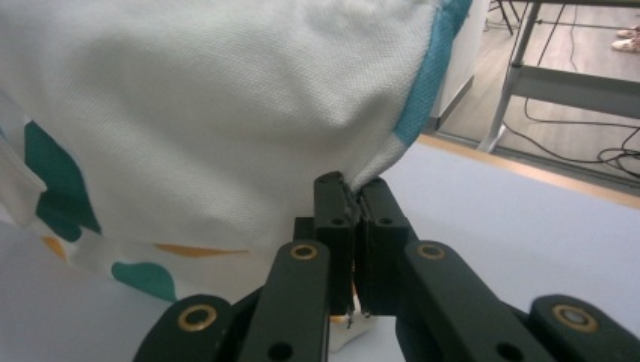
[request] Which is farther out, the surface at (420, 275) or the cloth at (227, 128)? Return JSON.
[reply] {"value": "cloth at (227, 128)"}
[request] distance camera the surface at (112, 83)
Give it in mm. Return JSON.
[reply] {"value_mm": 96}
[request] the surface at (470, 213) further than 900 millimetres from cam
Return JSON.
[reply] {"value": false}
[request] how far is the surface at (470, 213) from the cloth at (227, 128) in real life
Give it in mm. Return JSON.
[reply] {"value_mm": 313}
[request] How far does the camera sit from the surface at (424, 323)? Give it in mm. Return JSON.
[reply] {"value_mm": 64}
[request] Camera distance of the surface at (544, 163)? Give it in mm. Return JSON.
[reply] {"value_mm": 1536}
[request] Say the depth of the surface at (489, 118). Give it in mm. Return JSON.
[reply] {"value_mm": 1871}
